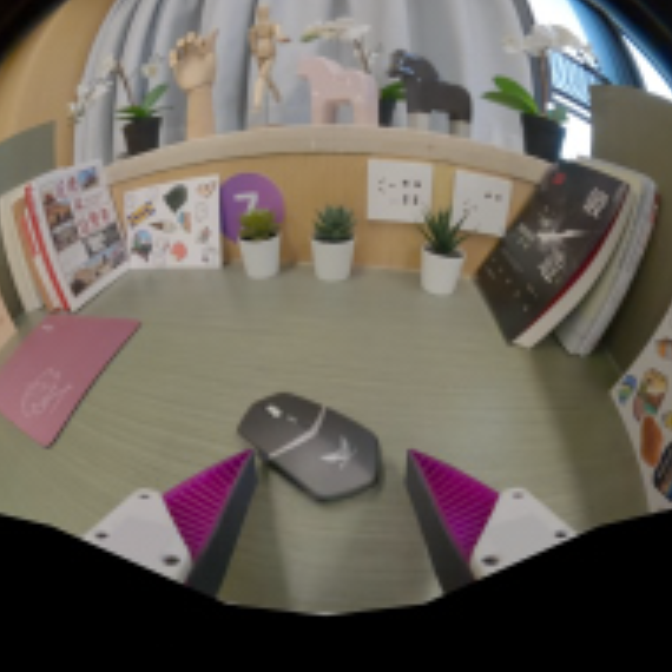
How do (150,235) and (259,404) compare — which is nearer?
(259,404)

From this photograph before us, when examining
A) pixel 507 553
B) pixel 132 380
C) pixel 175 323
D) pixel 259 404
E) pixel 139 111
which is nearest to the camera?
pixel 507 553

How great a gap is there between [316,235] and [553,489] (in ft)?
1.306

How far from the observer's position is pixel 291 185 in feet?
1.325

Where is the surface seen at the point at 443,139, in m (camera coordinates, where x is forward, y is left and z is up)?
(0.336, -0.147, 0.263)

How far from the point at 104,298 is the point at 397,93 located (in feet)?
2.157

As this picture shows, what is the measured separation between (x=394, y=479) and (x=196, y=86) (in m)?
0.618

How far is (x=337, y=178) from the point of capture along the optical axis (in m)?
0.391

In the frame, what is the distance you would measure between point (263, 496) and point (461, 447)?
14.8cm

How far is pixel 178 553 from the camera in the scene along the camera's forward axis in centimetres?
6.2

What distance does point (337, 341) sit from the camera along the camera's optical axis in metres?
0.317

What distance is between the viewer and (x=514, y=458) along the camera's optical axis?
197 mm

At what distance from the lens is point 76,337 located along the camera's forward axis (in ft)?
1.021

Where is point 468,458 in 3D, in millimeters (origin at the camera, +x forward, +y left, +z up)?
(203, -99, -91)

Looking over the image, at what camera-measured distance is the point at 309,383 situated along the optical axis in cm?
26.7

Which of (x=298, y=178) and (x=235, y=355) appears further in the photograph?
(x=298, y=178)

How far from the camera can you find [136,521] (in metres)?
0.071

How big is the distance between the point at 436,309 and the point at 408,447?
0.207m

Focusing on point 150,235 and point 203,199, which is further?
point 150,235

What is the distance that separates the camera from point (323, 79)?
14.46 inches

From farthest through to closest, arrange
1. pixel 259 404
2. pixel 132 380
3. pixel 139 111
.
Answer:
pixel 139 111, pixel 132 380, pixel 259 404

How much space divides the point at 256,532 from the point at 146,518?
10.4 cm

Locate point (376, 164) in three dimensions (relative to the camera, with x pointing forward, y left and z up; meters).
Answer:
(0.367, -0.056, 0.229)
